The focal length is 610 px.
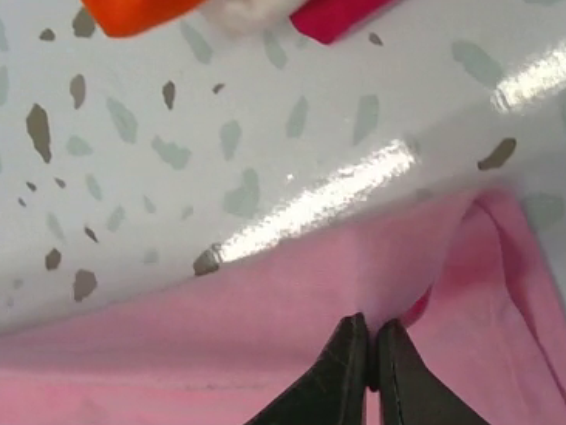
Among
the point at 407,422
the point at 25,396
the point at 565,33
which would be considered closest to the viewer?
the point at 407,422

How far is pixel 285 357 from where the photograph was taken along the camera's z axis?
243 mm

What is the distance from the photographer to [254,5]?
18.4 centimetres

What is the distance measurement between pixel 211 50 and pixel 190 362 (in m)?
0.131

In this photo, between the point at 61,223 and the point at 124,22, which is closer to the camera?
the point at 124,22

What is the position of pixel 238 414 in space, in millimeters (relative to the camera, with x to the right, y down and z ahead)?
(-19, 88, 264)

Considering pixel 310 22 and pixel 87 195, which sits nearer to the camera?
pixel 310 22

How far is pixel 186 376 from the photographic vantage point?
273 mm

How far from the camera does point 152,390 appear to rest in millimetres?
286

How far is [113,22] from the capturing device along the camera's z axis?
18.3 centimetres

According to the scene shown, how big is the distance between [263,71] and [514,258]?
0.353 ft

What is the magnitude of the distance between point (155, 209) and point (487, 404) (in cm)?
15.3

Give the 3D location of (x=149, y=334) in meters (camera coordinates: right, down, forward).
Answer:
(-0.058, 0.054, 0.277)

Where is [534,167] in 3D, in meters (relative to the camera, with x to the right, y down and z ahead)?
(0.076, -0.014, 0.177)

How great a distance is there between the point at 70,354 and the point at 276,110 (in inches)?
6.51

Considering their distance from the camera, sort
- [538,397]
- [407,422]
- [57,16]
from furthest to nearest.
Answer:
1. [57,16]
2. [538,397]
3. [407,422]

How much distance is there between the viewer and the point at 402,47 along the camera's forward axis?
0.628 ft

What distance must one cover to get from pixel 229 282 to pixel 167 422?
8.7 cm

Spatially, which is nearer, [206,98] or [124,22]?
[124,22]

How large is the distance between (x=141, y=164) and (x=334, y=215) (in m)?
0.089

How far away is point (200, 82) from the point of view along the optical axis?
0.236 metres

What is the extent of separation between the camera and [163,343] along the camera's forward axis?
0.275m

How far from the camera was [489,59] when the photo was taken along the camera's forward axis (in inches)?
7.00
